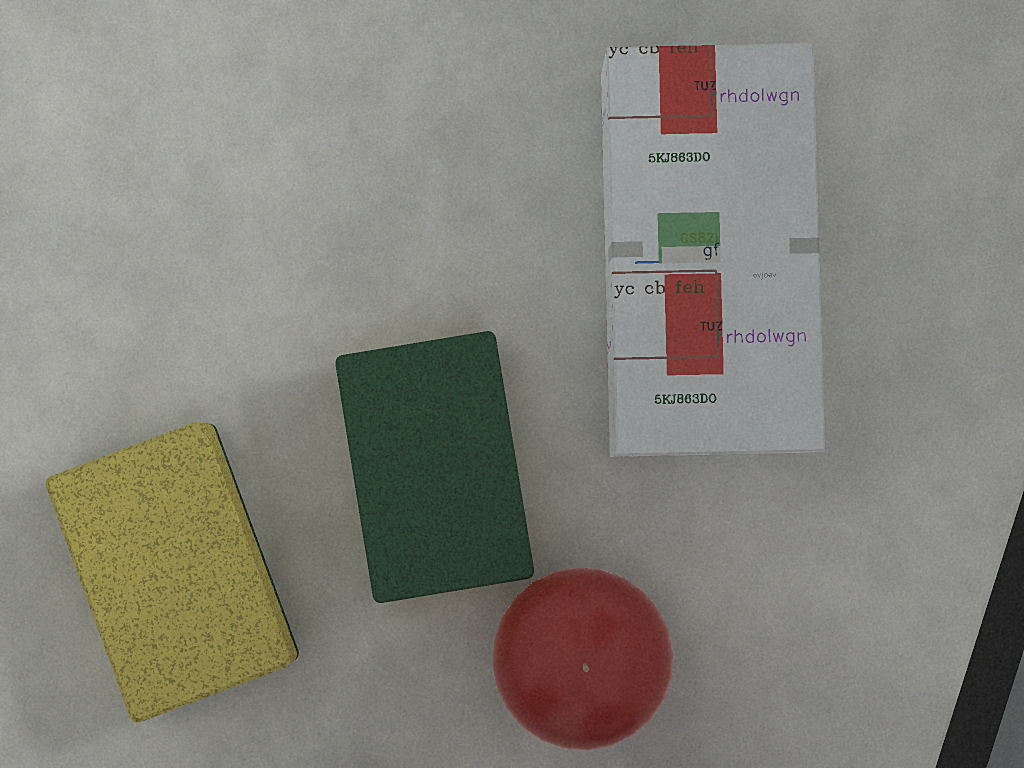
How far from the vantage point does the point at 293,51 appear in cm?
86.7

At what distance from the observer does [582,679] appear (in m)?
0.78

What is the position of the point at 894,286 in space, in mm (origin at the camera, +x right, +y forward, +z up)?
(169, 861, 43)

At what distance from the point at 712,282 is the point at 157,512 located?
0.25m

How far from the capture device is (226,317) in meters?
0.86

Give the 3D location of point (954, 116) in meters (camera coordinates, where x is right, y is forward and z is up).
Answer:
(0.197, 0.865, 0.119)

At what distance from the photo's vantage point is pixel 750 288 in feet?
2.63

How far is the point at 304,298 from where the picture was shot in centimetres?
86.2

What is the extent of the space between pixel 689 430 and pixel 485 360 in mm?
93

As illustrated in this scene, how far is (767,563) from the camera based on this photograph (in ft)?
2.81

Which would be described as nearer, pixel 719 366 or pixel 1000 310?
pixel 719 366

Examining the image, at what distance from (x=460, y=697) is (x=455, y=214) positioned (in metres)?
0.21

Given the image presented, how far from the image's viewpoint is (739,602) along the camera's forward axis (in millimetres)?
855

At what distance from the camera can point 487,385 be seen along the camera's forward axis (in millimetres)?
826

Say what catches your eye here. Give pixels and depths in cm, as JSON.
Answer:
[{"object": "sponge", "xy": [172, 570], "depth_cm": 82.2}]

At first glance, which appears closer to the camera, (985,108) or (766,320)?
(766,320)

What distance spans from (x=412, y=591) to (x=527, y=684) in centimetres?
6.7
